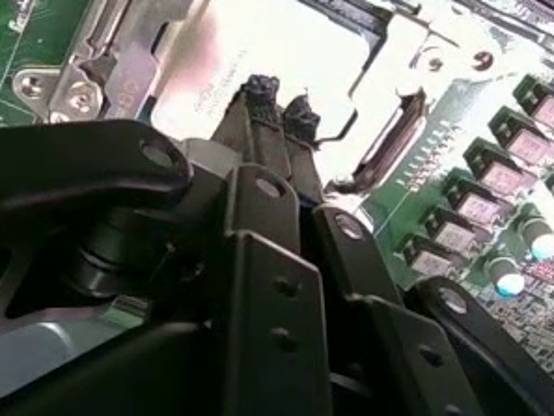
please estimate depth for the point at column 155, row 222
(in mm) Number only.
108

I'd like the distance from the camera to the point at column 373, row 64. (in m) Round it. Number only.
0.17

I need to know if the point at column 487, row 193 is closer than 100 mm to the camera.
Nope.

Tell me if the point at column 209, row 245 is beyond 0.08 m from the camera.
Yep.

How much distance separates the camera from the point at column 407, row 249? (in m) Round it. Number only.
0.21

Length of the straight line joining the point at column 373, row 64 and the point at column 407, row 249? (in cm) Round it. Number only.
6

